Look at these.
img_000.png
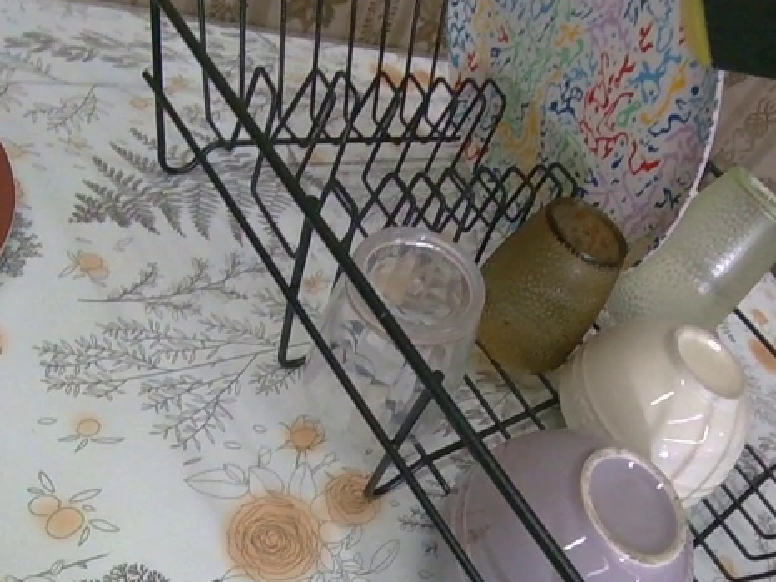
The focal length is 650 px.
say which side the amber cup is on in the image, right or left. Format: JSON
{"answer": "right"}
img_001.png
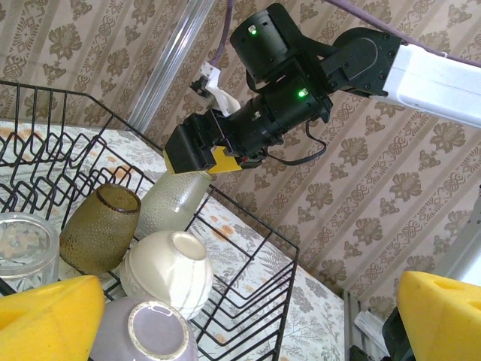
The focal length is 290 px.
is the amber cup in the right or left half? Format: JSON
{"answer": "left"}
